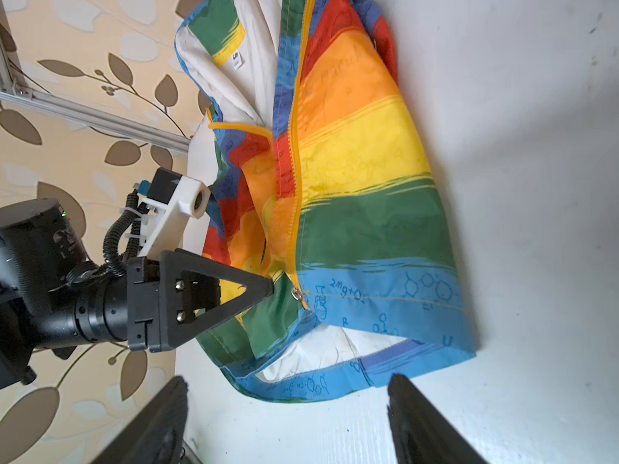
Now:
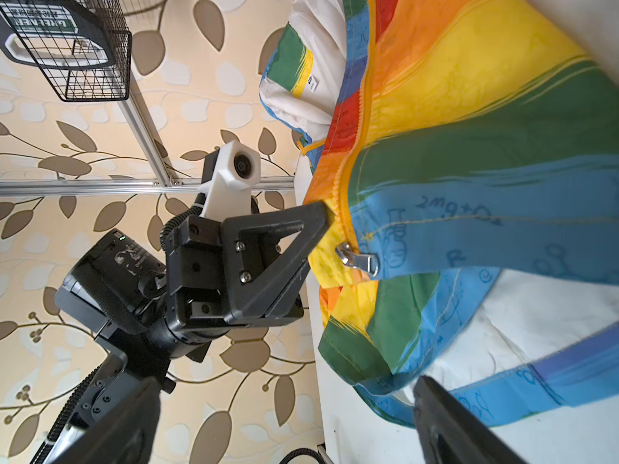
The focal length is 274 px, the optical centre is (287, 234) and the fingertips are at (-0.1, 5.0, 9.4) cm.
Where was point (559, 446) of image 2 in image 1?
[367, 413]
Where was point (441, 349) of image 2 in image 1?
[297, 340]
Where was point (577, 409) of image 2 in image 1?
[379, 389]
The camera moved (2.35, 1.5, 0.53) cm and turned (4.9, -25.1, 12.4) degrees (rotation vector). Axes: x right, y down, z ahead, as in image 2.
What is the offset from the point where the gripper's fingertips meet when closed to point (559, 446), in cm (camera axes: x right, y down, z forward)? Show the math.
In image 1: (367, 413)
Lens distortion: small, but non-square pixels can throw off triangulation
Depth by eye ≈ 14.4 cm
Right of the camera ≈ 14.3 cm
Down from the camera ≈ 10.5 cm
Offset = (right, down, depth) - fingertips = (14.3, 10.5, 14.4) - (-0.1, 5.0, 9.4) = (14.4, 5.5, 5.0) cm
Is that point where the fingertips would close? no
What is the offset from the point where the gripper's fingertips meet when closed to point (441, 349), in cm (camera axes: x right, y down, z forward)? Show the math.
In image 1: (297, 340)
Lens distortion: small, but non-square pixels can throw off triangulation
Depth by eye ≈ 20.2 cm
Right of the camera ≈ 11.3 cm
Down from the camera ≈ 7.9 cm
Offset = (right, down, depth) - fingertips = (11.3, 7.9, 20.2) - (-0.1, 5.0, 9.4) = (11.4, 2.9, 10.8) cm
Is that point where the fingertips would close? no
